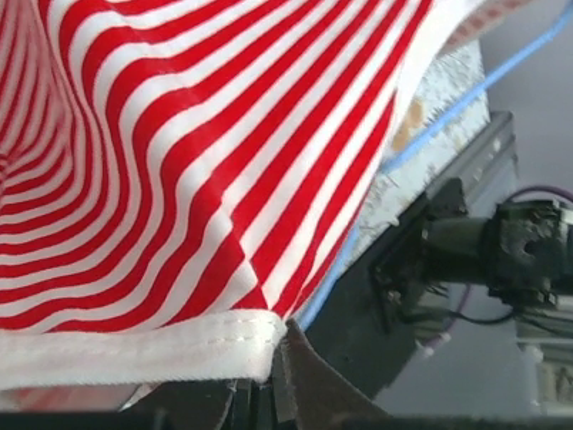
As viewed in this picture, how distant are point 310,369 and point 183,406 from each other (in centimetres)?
2.6

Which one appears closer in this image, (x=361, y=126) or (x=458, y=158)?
(x=361, y=126)

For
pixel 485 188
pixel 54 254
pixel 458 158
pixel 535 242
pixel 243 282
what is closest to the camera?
pixel 243 282

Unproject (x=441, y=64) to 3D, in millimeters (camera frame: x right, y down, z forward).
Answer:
(153, -149, 569)

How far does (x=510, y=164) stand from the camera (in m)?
0.747

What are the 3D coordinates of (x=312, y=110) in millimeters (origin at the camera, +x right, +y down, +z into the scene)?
(8, -31, 168)

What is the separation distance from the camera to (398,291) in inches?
19.51

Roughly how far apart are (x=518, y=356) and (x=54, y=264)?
78.2 centimetres

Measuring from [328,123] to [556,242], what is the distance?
0.333 m

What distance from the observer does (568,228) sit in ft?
1.427

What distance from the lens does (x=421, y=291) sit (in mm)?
531

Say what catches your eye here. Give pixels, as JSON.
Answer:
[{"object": "cloth", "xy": [294, 114]}]

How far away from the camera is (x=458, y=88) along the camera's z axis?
607 mm

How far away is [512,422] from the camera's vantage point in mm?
33

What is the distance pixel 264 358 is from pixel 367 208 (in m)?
0.364

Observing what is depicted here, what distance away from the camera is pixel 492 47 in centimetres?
69.2

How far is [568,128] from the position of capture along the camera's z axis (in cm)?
70.2

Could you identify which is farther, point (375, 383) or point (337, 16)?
point (375, 383)
